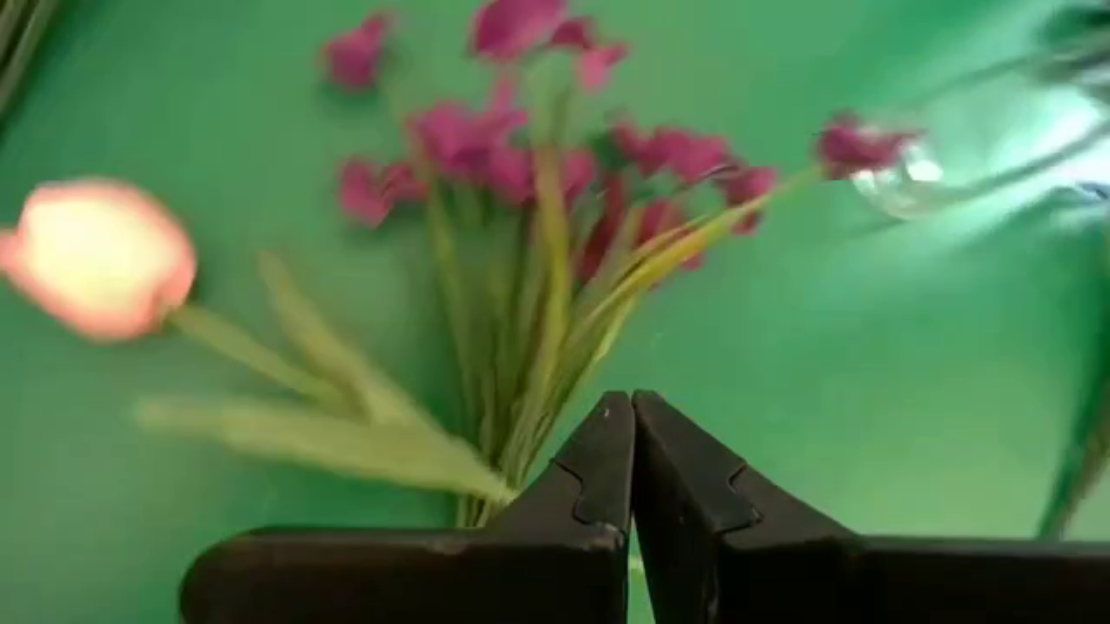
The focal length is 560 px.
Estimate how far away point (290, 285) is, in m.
0.188
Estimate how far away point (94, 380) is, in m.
0.167
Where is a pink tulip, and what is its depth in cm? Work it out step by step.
Location: (96, 252)
Edges: (54, 316), (147, 195)
Size in pixels = √((147 - 54)² + (316 - 195)²) = 153 px
Physical size ≈ 4.4 cm
Distance from the camera = focal length · physical size / size in pixels = 560 · 4.4 / 153 = 16.1 cm
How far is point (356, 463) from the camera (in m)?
0.182
